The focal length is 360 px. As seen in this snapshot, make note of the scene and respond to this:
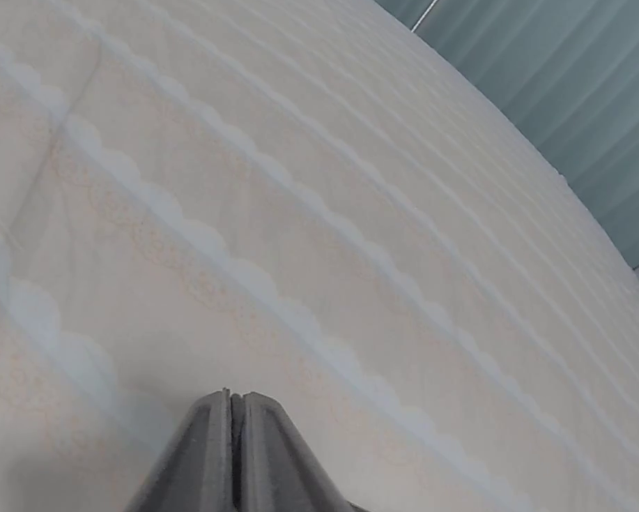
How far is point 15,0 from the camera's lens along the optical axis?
6.39 inches

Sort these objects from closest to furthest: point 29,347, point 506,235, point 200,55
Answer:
1. point 29,347
2. point 200,55
3. point 506,235

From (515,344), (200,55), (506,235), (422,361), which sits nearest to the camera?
(422,361)

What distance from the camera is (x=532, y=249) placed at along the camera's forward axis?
428 millimetres

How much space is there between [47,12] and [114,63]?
77 millimetres

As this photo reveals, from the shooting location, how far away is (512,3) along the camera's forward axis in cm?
95.8

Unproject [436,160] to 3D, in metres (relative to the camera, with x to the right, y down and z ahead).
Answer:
(0.131, -0.102, 0.389)

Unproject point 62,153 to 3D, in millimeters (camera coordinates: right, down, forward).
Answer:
(-120, -47, 137)

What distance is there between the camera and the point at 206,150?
19.3cm

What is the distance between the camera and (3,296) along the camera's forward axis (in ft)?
0.319

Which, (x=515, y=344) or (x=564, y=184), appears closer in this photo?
(x=515, y=344)

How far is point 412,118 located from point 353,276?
0.962ft

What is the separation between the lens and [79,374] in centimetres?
10.4

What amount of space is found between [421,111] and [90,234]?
0.443 m

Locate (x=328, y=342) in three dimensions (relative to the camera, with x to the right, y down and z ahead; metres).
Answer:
(0.005, 0.041, 0.176)

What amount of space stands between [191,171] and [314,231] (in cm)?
7.8

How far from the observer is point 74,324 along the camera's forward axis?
0.362 ft

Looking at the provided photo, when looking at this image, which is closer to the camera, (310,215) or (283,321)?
(283,321)

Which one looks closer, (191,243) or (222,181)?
(191,243)

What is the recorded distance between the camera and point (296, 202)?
0.703ft

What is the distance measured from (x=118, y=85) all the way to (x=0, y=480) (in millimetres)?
207

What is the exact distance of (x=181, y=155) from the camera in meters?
0.181

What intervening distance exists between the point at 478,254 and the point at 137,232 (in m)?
0.286
